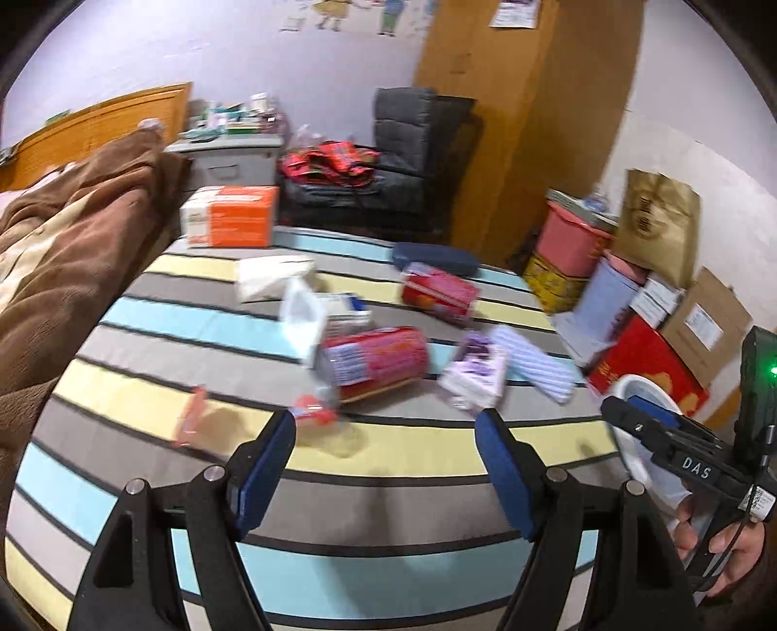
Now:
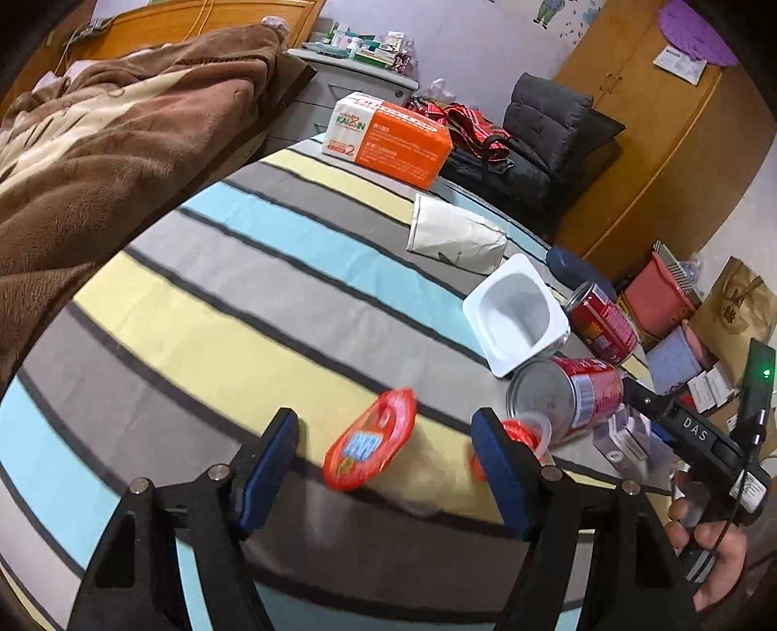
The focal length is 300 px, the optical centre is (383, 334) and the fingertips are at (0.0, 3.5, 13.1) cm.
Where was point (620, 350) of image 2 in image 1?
[460, 309]
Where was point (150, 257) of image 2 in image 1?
[90, 358]
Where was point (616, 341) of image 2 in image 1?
[453, 303]
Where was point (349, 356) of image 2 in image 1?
[197, 382]
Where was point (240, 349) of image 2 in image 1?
[140, 393]
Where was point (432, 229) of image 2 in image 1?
[251, 282]
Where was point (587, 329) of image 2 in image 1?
[421, 302]
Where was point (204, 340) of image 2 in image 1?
[123, 393]
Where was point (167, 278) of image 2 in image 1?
[100, 367]
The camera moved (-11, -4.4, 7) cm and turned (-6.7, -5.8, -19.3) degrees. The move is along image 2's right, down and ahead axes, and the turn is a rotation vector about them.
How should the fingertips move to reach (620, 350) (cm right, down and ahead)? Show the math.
Match in image 1: (460, 309)
Lens distortion: too large to triangulate
Depth by eye ≈ 22.6 cm
Right of the camera ≈ 23.2 cm
Down from the camera ≈ 1.6 cm
From the fingertips = (right, down, depth) − fingertips = (23.2, 1.6, 22.6) − (0.0, 3.5, 13.1) = (23.2, -1.9, 9.5) cm
Would closing now pinch that exact spot? no
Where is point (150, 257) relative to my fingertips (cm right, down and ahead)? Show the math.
Match in image 1: (90, 358)
Lens distortion: too large to triangulate
Depth by eye ≈ 12.9 cm
Right of the camera ≈ -13.4 cm
Down from the camera ≈ -4.4 cm
From the fingertips = (right, down, depth) − fingertips = (-13.4, -4.4, 12.9) − (0.0, 3.5, 13.1) = (-13.4, -7.9, -0.2) cm
Would closing now pinch that exact spot? no
